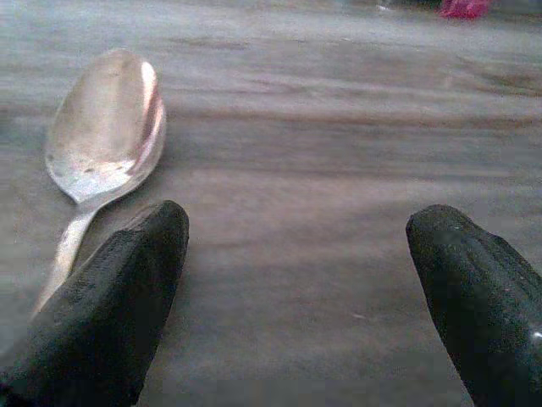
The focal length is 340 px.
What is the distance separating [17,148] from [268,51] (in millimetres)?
133

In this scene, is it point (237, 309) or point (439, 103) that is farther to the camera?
point (439, 103)

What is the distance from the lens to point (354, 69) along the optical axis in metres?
0.191

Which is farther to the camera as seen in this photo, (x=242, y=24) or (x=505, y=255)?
(x=242, y=24)

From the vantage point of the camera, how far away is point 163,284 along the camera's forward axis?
0.081 metres

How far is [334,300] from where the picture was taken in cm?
9.5

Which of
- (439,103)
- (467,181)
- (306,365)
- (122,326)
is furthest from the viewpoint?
(439,103)

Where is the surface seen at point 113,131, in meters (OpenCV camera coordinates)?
(-0.057, -0.024, 0.124)

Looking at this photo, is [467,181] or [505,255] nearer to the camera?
[505,255]

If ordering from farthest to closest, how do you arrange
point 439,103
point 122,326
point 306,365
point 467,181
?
point 439,103 > point 467,181 > point 306,365 > point 122,326

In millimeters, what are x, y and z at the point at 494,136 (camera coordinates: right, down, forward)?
(106, -28, 160)

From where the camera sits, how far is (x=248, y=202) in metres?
0.117

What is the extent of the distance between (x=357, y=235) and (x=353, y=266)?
13 mm

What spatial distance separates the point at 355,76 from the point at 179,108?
9.7 cm

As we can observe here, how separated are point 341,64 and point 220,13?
0.091m

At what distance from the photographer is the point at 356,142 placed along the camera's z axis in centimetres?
14.6

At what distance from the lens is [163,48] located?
7.12 inches

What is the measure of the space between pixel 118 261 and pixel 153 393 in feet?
0.103

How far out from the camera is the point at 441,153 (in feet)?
0.483

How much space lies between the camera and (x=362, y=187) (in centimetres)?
12.7

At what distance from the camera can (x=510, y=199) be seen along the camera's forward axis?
131 mm

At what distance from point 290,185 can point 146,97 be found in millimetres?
65

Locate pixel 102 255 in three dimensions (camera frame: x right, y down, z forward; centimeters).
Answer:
(-3.3, 1.2, 6.7)
